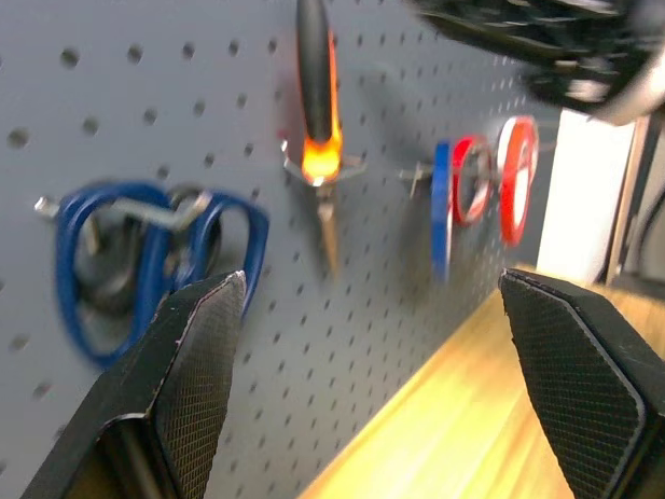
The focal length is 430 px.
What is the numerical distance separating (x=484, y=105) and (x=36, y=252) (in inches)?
15.27

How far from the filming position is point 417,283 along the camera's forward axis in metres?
0.403

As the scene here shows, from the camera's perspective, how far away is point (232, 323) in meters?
0.098

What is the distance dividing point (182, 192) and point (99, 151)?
0.037 meters

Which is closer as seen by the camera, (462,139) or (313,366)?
(313,366)

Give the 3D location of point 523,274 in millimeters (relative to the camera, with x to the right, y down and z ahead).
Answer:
(45, 6, 99)

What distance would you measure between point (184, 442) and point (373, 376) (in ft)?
1.084

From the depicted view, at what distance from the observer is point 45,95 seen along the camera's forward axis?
0.146m

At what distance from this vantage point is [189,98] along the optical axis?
186 mm

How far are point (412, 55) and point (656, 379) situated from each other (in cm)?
29.0

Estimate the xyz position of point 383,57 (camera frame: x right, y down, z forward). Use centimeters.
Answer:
(3.3, -12.6, 27.9)

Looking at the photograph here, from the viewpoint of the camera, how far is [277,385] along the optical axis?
28.5 centimetres

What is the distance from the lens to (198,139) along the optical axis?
19.5 centimetres

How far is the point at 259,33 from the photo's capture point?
205 millimetres

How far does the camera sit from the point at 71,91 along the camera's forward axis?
0.498 ft

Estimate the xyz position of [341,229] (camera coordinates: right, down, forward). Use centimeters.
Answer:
(0.6, -1.4, 29.2)

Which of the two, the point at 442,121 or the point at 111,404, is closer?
the point at 111,404

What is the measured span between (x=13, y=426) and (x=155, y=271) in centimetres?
8.5

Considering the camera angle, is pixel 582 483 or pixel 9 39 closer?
pixel 582 483

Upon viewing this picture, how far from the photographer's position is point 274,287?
257 mm

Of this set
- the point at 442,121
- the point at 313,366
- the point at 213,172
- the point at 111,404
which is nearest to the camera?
the point at 111,404

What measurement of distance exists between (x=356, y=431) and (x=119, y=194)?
31.1 cm

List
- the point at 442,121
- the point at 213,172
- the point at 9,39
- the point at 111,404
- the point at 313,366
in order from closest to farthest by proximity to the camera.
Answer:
the point at 111,404 → the point at 9,39 → the point at 213,172 → the point at 313,366 → the point at 442,121
